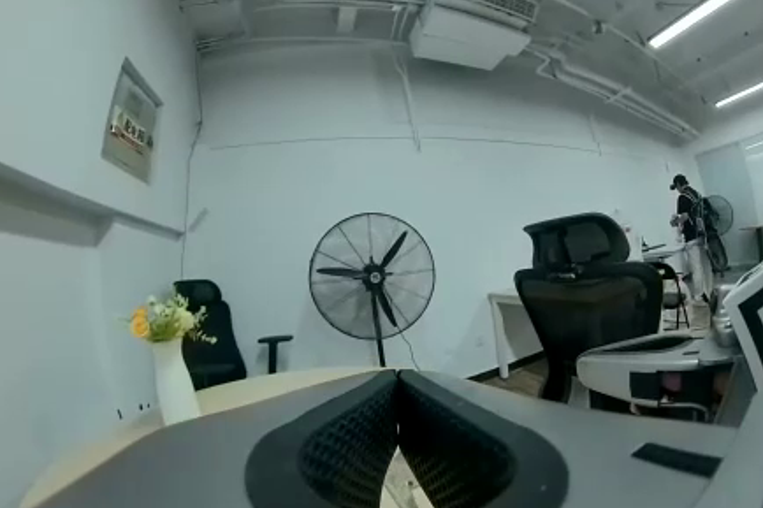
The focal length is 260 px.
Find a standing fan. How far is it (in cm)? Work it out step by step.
Location: (373, 276)
Edge pixels: (333, 325), (410, 225)
Apparent span = √((410 - 333)² + (325 - 225)²) = 126 px
Real span ≈ 82.2 cm
Depth = focal length × real span / apparent span = 260 × 82.2 / 126 = 169.6 cm
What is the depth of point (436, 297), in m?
2.155
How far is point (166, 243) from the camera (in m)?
1.422
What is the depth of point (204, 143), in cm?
181.2
